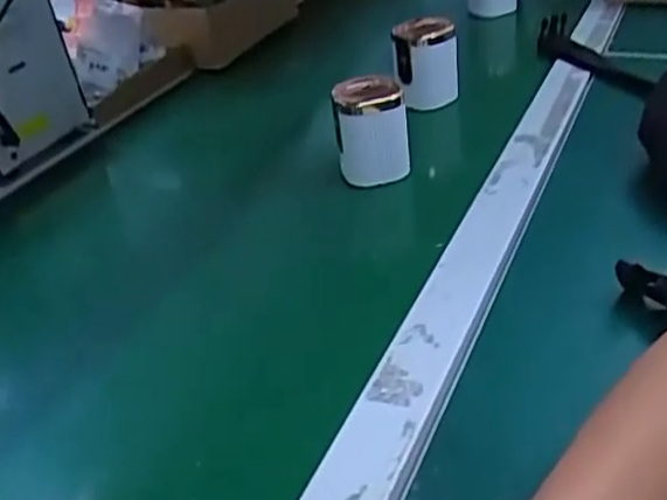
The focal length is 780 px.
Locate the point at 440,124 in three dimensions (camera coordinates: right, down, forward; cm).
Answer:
(10.9, -12.7, 78.5)

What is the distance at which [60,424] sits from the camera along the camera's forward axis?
0.668 m

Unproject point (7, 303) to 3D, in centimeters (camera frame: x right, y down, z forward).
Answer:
(-27.2, 4.4, 65.7)

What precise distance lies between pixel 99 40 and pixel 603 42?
57.3cm

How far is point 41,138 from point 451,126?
0.404 meters

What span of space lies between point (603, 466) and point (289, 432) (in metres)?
0.436

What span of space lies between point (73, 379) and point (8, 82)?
0.880ft

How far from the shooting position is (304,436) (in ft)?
2.309

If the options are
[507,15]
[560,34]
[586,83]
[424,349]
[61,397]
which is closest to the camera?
[424,349]

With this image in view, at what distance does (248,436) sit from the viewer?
0.692 metres

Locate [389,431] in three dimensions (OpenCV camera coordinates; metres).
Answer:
(0.028, 0.091, 0.391)

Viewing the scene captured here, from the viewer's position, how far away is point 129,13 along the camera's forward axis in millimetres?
842

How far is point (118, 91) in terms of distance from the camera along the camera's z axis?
0.802 m

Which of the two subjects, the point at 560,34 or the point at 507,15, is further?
the point at 507,15

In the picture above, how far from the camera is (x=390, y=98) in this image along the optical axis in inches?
23.83

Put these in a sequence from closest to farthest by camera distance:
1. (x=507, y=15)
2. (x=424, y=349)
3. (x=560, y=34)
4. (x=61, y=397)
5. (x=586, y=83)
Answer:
(x=424, y=349)
(x=61, y=397)
(x=586, y=83)
(x=560, y=34)
(x=507, y=15)

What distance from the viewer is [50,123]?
2.409 feet

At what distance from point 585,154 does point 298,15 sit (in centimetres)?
59.3

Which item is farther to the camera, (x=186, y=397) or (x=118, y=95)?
(x=118, y=95)

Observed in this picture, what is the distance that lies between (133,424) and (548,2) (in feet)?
2.812

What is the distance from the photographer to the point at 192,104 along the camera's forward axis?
92.5cm

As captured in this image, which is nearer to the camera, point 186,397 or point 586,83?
point 186,397

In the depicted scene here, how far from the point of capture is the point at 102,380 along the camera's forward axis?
661mm
